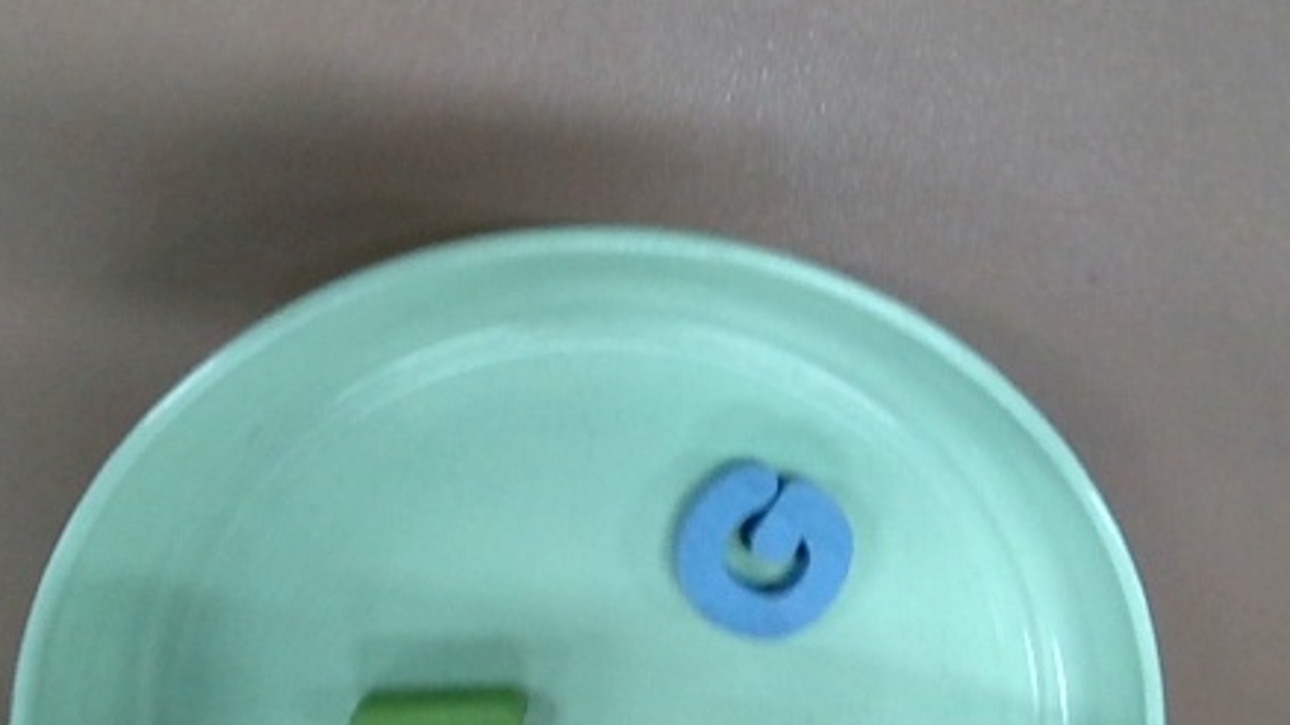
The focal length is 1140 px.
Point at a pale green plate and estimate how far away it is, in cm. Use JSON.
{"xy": [431, 473], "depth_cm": 20.0}
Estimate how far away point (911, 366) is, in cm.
18.6
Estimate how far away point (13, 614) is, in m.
0.207
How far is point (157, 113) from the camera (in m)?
0.186
